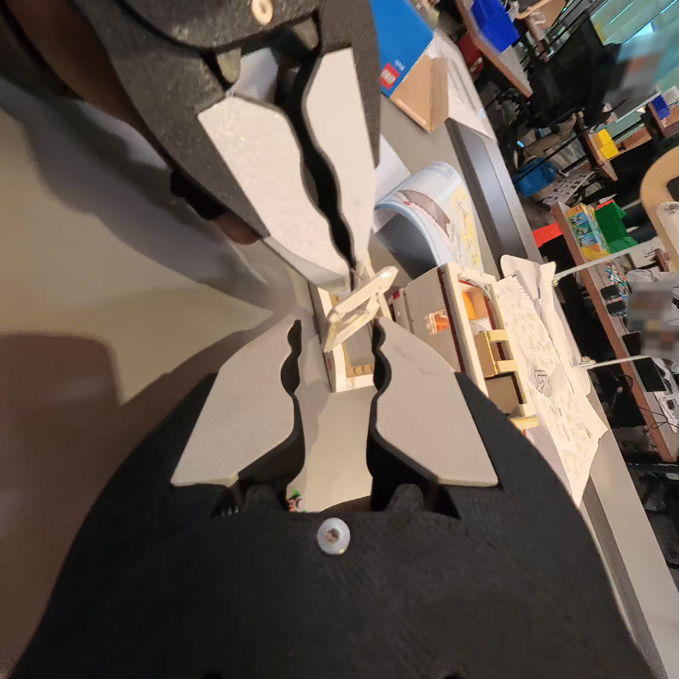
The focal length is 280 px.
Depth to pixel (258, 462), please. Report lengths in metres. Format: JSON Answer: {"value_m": 0.066}
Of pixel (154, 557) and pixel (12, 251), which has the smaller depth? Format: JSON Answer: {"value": "pixel (154, 557)"}
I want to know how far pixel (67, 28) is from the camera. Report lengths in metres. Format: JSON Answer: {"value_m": 0.088}
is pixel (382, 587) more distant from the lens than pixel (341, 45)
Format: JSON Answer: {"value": false}
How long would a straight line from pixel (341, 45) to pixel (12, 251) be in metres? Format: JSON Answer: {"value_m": 0.165}
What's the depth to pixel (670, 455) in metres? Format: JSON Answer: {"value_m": 1.135}
